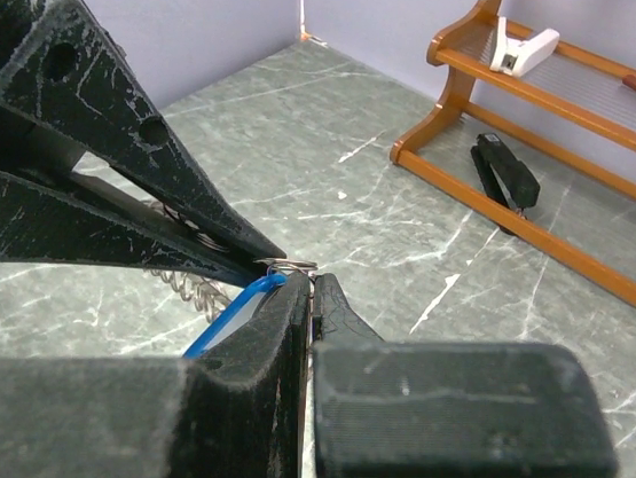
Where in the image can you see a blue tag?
(228, 313)

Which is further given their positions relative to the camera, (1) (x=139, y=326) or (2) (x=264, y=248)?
(1) (x=139, y=326)

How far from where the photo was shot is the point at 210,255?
0.472ft

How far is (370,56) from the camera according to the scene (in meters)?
0.80

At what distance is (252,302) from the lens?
0.487ft

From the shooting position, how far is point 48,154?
0.427 ft

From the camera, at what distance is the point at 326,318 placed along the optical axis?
102mm

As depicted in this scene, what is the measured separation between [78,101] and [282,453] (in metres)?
0.07

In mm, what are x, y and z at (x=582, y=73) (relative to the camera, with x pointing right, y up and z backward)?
(315, 196, -516)

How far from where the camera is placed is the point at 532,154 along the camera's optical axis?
0.65 metres

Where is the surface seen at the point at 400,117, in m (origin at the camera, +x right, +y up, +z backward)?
(0.130, 0.191, -0.700)

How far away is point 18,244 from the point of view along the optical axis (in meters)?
0.10

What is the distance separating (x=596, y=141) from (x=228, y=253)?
0.64 metres

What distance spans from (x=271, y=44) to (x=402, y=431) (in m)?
0.91

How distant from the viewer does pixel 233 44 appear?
2.557 ft

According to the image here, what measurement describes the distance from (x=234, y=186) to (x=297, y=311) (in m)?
0.51

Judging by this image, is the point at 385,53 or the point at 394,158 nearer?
the point at 394,158

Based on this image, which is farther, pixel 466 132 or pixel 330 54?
pixel 330 54
